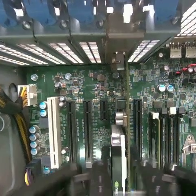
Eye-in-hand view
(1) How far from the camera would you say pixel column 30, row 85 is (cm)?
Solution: 18.8 cm.
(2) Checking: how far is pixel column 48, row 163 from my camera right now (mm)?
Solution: 203 mm.
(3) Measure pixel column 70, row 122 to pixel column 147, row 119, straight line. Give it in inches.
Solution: 3.8 in.
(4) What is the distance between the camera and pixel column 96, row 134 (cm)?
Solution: 20.2 cm.
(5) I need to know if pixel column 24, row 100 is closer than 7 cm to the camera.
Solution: No.
